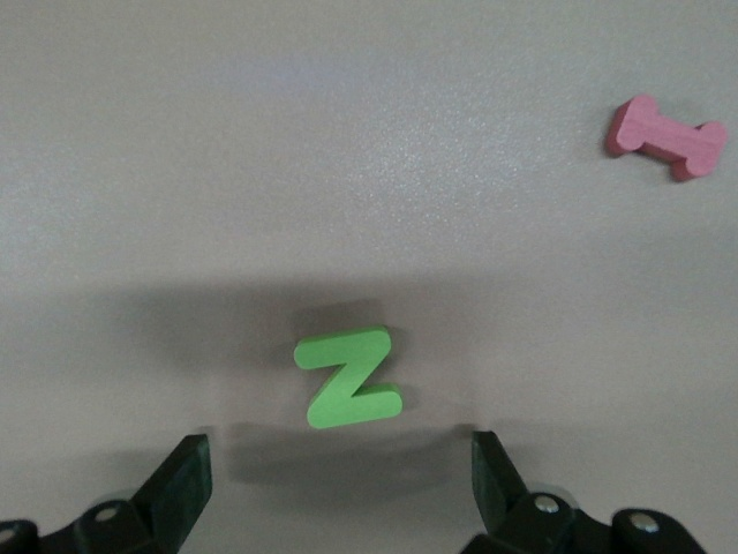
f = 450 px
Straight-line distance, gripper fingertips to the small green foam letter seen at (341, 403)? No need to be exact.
Approximately 3 cm
